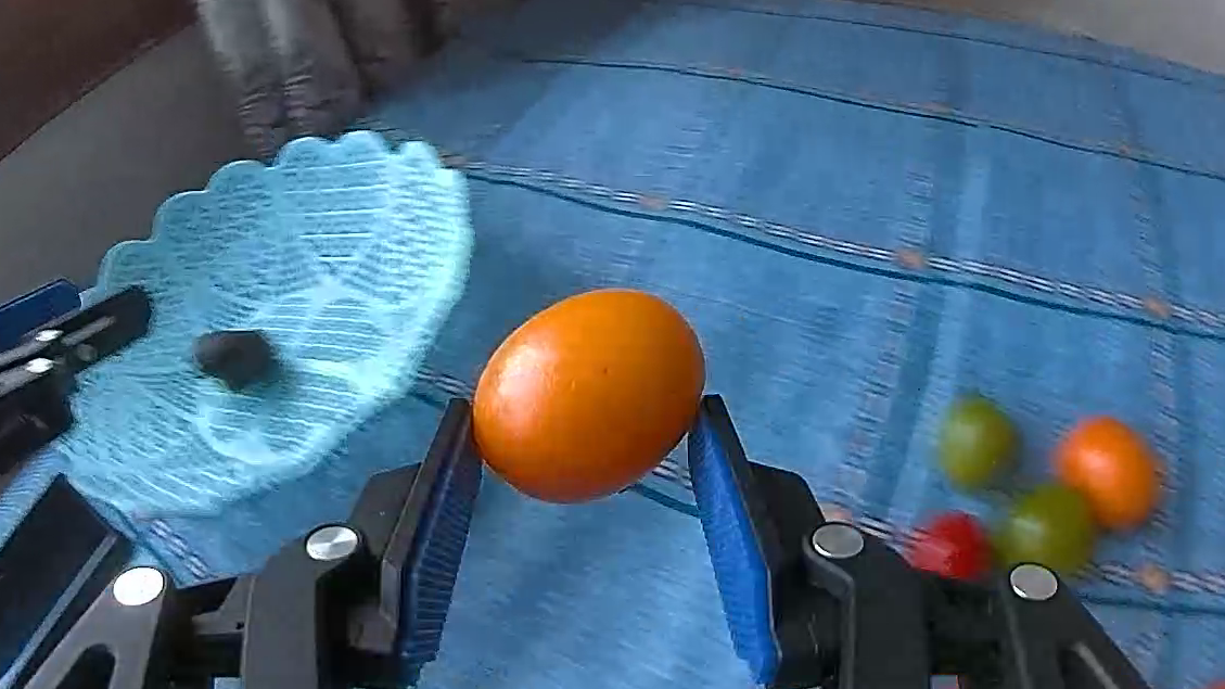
(1) left or right: which way does the green tomato at 980,442 go to reach the oval orange fruit at 594,388?
(A) left
(B) right
Solution: (A) left
(2) camera-relative depth of the green tomato at 980,442 versus the oval orange fruit at 594,388: farther or closer?
(A) farther
(B) closer
Solution: (A) farther
(3) Would the robot find the oval orange fruit at 594,388 too wide for its fingers, which open to 0.09 m?
(A) No
(B) Yes
Solution: (A) No
